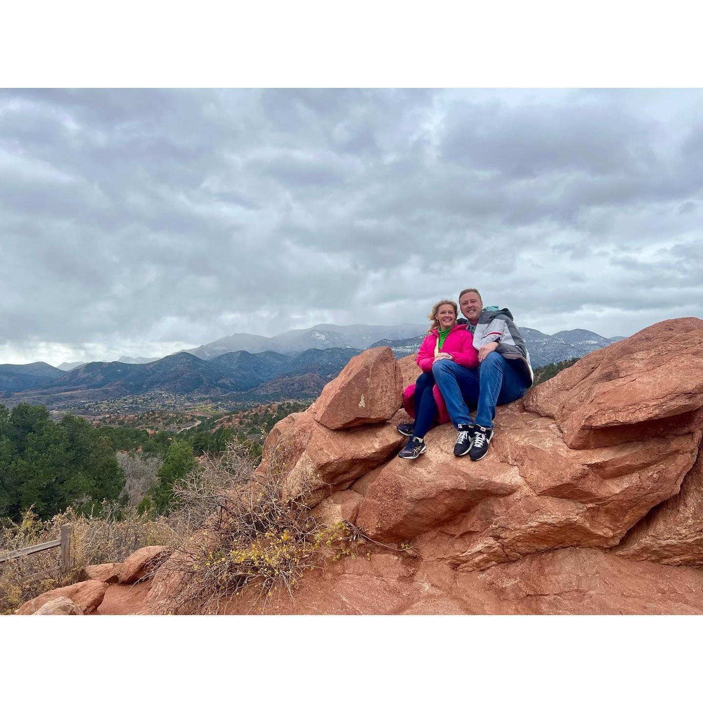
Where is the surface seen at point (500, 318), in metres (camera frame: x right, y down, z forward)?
(2.11, -0.47, 5.44)

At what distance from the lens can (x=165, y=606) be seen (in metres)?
5.47

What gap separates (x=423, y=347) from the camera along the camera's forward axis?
586cm

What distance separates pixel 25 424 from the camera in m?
23.0

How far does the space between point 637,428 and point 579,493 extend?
3.32 feet

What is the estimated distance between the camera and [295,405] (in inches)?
2003

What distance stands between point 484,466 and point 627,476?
1.55 m

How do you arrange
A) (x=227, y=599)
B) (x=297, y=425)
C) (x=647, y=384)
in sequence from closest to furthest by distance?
(x=647, y=384) < (x=227, y=599) < (x=297, y=425)

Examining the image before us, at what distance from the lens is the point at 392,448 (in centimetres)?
588

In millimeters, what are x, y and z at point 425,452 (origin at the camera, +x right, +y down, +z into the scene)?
(1040, 1408, 5379)

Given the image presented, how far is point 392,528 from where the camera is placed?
5.21 m

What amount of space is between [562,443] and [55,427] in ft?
90.3

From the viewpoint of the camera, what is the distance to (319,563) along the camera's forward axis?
16.9 feet

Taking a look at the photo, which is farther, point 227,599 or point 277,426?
point 277,426

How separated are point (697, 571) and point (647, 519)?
0.68 m

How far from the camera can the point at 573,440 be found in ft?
15.2

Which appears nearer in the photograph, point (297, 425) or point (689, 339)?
point (689, 339)

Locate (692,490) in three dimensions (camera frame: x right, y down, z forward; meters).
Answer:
(3.94, 1.60, 4.44)

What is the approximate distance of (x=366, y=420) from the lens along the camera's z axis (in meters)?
5.92

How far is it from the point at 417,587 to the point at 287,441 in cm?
291

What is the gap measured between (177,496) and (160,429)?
5554 cm

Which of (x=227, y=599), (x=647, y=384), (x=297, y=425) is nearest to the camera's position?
(x=647, y=384)

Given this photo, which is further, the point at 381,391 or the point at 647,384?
the point at 381,391
